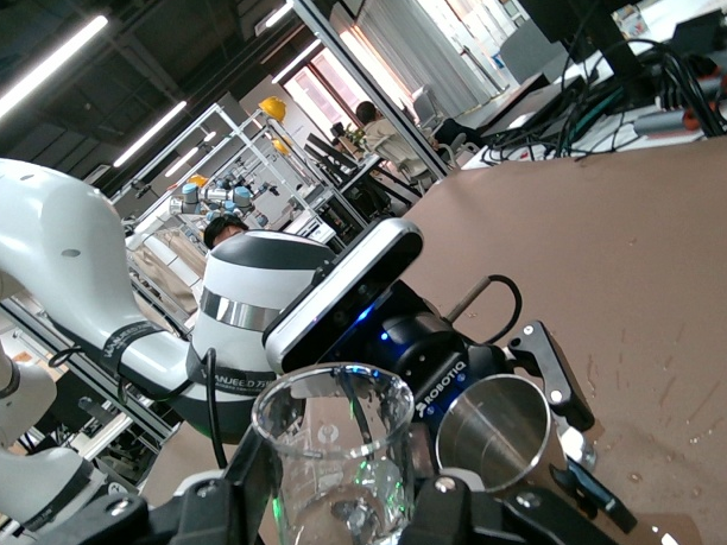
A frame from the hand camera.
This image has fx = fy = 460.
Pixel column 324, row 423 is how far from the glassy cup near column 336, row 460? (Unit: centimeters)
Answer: 4.0 centimeters.
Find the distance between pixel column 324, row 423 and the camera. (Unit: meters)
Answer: 0.167 meters.
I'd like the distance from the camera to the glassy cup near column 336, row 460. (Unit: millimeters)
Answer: 128 millimeters.
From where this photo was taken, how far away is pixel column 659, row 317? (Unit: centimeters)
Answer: 39.0 centimeters.
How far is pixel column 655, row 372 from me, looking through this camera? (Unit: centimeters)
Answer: 35.2 centimeters.
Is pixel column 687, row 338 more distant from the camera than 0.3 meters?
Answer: Yes.
